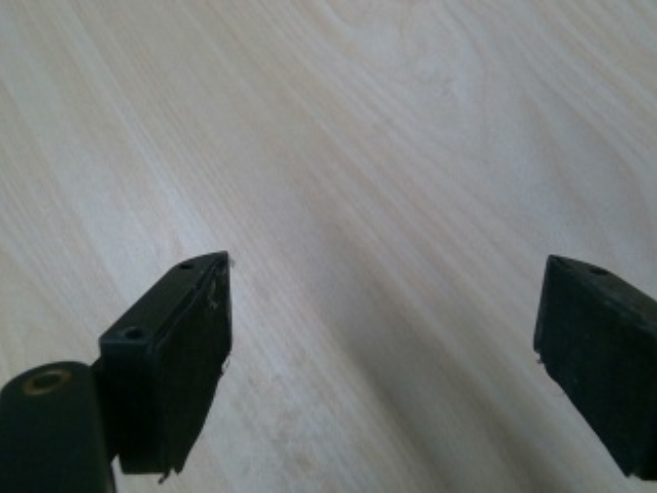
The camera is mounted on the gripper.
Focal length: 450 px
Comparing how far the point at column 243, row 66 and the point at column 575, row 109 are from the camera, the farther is the point at column 243, row 66.
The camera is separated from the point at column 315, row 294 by 5.7 inches.
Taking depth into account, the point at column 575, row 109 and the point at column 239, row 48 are 4.7 inches apart.
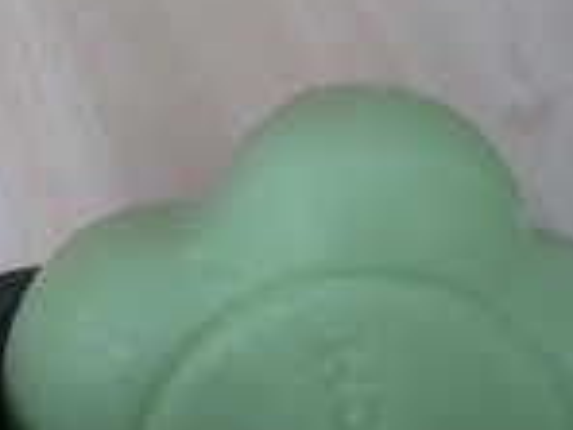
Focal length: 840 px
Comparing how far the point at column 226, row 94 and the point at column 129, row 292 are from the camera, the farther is the point at column 226, row 94.
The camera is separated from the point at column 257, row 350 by 2.5 inches.
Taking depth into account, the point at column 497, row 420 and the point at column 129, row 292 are 1.2 inches apart.
